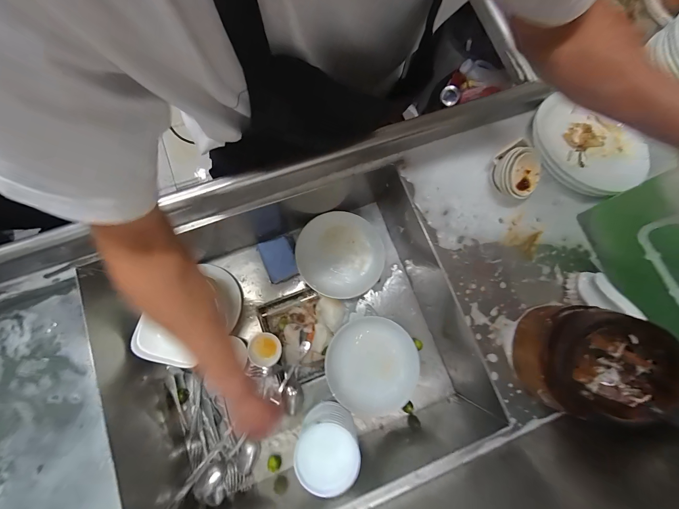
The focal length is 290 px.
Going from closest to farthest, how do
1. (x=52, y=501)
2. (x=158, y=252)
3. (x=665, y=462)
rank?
(x=158, y=252) → (x=665, y=462) → (x=52, y=501)

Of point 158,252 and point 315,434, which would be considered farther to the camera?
point 315,434

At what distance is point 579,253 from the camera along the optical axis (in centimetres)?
54.5

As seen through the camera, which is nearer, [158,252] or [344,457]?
[158,252]

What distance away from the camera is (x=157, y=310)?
1.005ft

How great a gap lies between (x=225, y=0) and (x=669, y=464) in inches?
25.76

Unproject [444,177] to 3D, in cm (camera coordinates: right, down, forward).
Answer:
(20.6, -15.2, 56.4)

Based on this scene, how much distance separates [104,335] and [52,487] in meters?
0.238

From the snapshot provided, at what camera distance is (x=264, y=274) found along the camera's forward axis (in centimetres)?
71.0

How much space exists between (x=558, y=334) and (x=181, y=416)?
0.730 m

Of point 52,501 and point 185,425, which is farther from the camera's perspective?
point 185,425

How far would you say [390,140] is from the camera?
545 mm

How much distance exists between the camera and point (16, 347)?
0.482 metres

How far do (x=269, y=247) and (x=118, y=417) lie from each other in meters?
0.443

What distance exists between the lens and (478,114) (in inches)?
22.19

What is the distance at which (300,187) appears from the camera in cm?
52.8

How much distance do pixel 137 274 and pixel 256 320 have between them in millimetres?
407

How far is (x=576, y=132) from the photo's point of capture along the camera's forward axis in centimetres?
57.0

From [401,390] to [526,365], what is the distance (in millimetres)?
261

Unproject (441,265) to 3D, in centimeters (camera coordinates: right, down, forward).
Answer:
(18.6, 2.0, 52.2)

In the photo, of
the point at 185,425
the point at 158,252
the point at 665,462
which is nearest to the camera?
the point at 158,252

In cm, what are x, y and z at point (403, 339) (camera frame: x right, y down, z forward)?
(14.7, 19.6, 65.9)

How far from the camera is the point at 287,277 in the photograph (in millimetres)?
689
